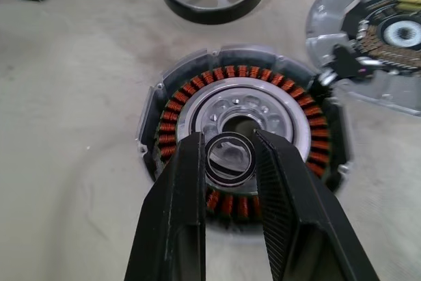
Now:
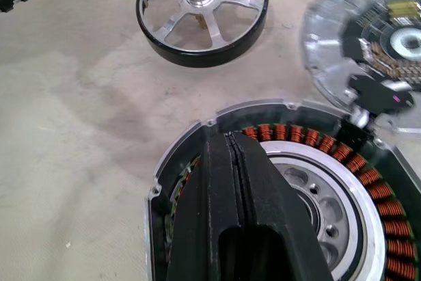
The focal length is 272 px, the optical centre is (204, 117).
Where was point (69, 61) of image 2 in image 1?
[91, 8]
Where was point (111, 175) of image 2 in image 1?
[121, 102]
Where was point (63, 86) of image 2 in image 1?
[85, 28]
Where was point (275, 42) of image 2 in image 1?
[273, 8]
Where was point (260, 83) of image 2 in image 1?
[254, 42]
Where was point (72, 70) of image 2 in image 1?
[94, 16]
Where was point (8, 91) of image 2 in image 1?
[37, 29]
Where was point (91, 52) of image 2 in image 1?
[111, 2]
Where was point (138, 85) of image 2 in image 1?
[150, 33]
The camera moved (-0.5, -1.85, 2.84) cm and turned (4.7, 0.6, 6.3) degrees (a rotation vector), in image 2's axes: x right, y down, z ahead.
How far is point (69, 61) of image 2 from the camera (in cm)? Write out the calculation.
In image 1: (91, 8)
Lens distortion: small
Without the rotation = (91, 8) rotated by (-4.7, -0.6, -6.3) degrees = (81, 45)
Shift in y = 45 − 61 = -16 px
Pixels from centre = 45 − 117 = -72 px
Depth = (focal length × move down − pixels from centre × move ahead) / shift = (272 × (-1.85) − (-72) × 2.84) / (-16) = (-503.2 − (-204.48)) / (-16) = -298.72 / (-16) = 18.7 cm
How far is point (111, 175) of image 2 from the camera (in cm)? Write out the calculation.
In image 1: (121, 102)
Lens distortion: small
Without the rotation = (121, 102) rotated by (-4.7, -0.6, -6.3) degrees = (118, 134)
Shift in y = 134 − 175 = -41 px
Pixels from centre = 134 − 117 = 17 px
Depth = (focal length × move down − pixels from centre × move ahead) / shift = (272 × (-1.85) − 17 × 2.84) / (-41) = (-503.2 − 48.28) / (-41) = -551.48 / (-41) = 13.5 cm
